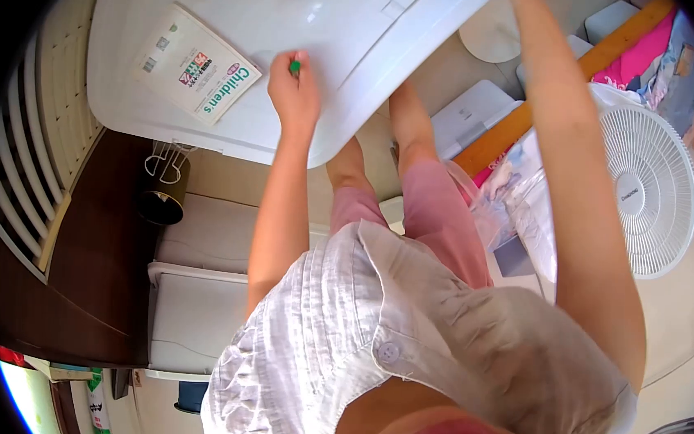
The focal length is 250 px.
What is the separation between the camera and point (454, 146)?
804 mm

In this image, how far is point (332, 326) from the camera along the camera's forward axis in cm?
14.1

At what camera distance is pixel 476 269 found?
0.407 metres

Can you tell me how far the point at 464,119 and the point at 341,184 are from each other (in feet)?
1.874

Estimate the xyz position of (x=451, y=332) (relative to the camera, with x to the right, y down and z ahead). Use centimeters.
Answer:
(7.3, 8.0, 15.2)

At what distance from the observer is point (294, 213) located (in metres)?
0.328

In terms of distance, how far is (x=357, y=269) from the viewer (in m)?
0.171

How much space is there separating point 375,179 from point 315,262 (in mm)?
1246

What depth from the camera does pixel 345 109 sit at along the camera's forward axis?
435 mm

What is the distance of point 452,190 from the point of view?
1.653ft

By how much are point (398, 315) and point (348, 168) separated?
1.881 ft

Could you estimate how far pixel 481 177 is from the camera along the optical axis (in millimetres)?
678

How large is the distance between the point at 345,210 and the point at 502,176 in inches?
18.69

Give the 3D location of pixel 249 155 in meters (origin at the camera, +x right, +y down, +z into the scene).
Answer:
(-0.190, -0.121, 0.458)

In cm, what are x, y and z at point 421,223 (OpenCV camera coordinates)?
(15.5, 1.3, 51.0)

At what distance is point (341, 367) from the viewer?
124 millimetres
